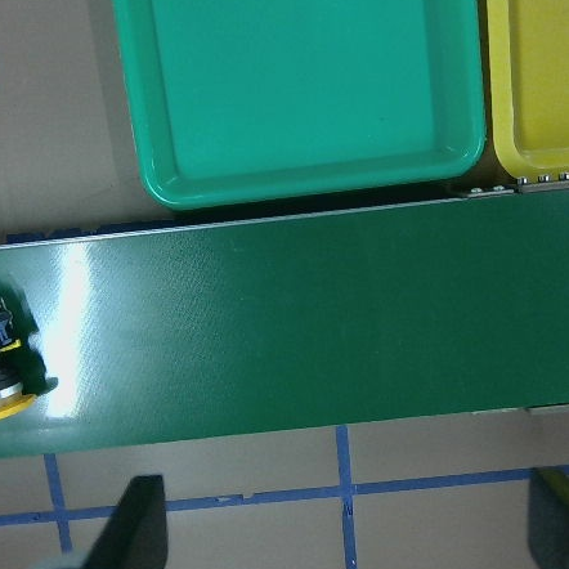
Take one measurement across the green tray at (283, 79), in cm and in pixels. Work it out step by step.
Physical span ≈ 25.1 cm
Edges: (127, 85), (479, 63)
Apparent span = √((479 - 127)² + (85 - 63)²) = 353 px
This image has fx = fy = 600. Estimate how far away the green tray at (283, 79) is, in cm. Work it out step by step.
Depth = focal length · physical span / apparent span = 600 · 25.1 / 353 = 42.7 cm
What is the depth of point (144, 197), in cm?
46.7
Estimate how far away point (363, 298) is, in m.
0.408
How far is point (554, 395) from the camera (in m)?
0.416
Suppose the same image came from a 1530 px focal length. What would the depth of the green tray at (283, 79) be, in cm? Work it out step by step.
Depth = focal length · physical span / apparent span = 1530 · 25.1 / 353 = 108.8 cm
